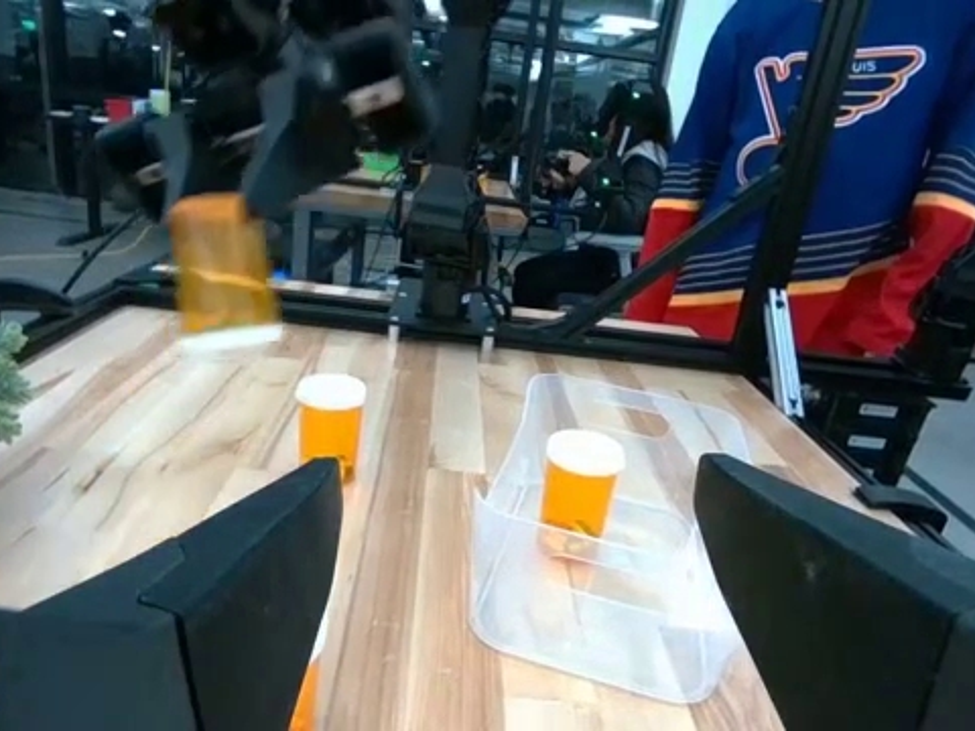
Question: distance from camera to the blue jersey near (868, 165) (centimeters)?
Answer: Roughly 82 cm.

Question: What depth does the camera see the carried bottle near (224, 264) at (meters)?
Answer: Roughly 0.29 m from the viewpoint.

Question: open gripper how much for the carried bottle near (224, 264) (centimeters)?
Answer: It's about 4 cm across.

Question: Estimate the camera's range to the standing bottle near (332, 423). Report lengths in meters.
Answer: The standing bottle near (332, 423) sits about 0.44 m away.

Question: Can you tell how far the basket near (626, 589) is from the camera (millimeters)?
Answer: That's 384 mm.

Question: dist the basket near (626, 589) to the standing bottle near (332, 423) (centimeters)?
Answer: Roughly 21 cm.

